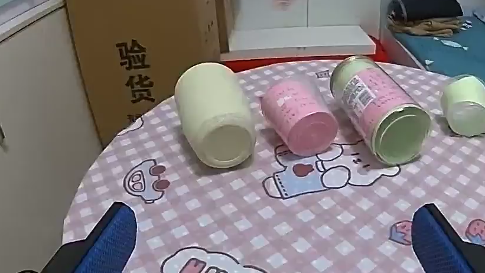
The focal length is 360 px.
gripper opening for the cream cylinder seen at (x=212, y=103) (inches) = 2.8
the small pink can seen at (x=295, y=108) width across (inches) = 2.2
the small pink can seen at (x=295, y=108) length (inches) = 3.4
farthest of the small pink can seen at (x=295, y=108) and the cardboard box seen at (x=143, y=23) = cardboard box
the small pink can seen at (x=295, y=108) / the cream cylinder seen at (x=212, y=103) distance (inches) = 3.2
